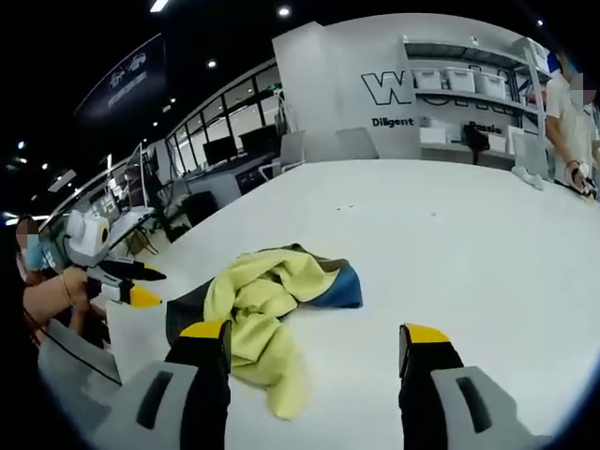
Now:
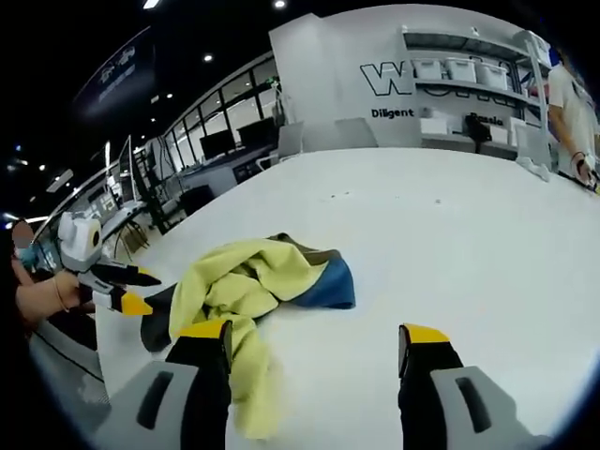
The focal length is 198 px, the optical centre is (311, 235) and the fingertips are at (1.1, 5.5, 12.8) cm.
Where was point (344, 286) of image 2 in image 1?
[353, 290]
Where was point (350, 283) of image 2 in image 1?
[358, 287]
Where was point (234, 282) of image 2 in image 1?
[261, 287]
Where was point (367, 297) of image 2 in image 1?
[374, 300]
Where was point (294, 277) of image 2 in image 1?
[311, 282]
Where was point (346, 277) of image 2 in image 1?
[354, 282]
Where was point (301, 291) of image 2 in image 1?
[317, 293]
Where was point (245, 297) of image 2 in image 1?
[270, 299]
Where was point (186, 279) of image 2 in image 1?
[218, 285]
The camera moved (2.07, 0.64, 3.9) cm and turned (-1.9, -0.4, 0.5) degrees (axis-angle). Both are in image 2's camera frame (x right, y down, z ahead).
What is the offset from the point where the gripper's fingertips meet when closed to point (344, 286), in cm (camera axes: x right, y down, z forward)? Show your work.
Same point in image 1: (353, 290)
Lens distortion: too large to triangulate
Estimated depth: about 19.9 cm
Right of the camera: about 3.4 cm
Down from the camera: about 5.4 cm
From the fingertips = (right, down, depth) - fingertips = (3.4, 5.4, 19.9) - (1.1, 5.5, 12.8) = (2.3, -0.1, 7.1) cm
Between the fingers? no
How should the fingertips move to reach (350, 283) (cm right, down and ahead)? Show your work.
Same point in image 1: (358, 287)
Lens distortion: small
Without the rotation = (358, 287) rotated by (1.9, 0.4, -0.5) degrees = (359, 280)
Parallax in x = 359 - 350 = 9 px, too small to triangulate
Estimated depth: about 20.2 cm
Right of the camera: about 4.1 cm
Down from the camera: about 5.1 cm
From the fingertips = (right, down, depth) - fingertips = (4.1, 5.1, 20.2) - (1.1, 5.5, 12.8) = (3.0, -0.4, 7.4) cm
Between the fingers? no
